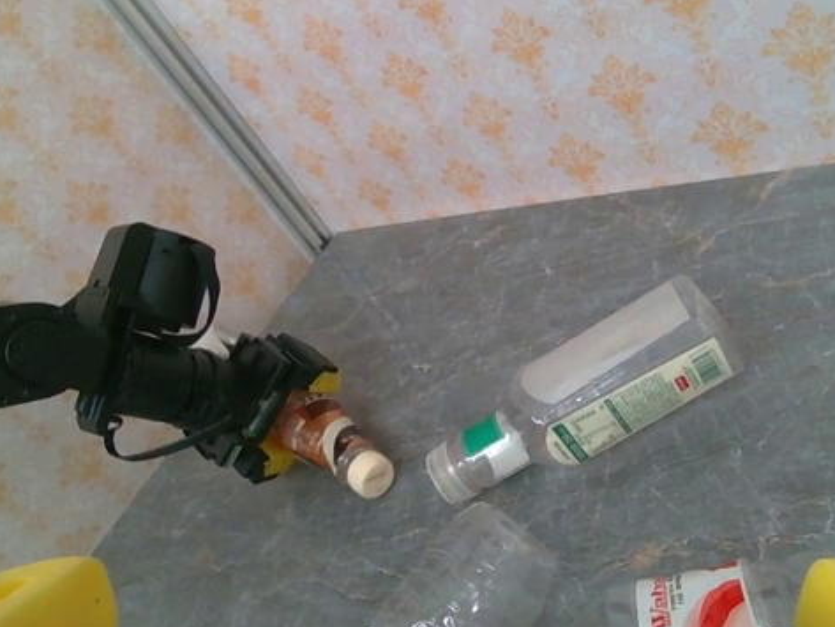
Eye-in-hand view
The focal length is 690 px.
Query: Hey, if someone wanted to slide the white-capped bottle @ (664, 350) so it lines up with the gripper, would they push it right or left in the photo?
Result: Left.
Query: Hey, if I nudge the gripper 500 mm forward, are the fingertips going to end up short of the white-capped bottle? True or false?
Result: False.
